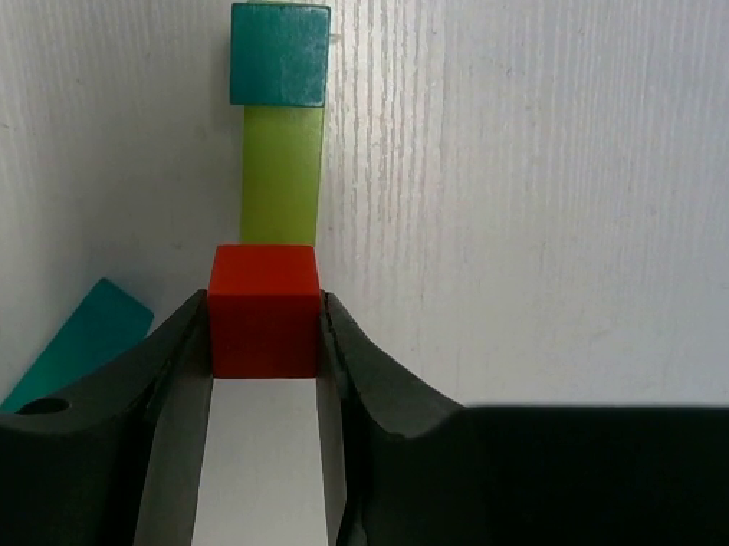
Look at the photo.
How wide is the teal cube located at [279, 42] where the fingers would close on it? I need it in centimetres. ~2.4 centimetres
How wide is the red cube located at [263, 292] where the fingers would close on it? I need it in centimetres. ~2.5 centimetres
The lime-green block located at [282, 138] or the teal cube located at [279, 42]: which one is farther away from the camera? the lime-green block
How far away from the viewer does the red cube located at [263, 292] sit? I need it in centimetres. ~12.7 centimetres
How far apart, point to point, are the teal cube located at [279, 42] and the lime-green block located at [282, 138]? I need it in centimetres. ~3.6 centimetres
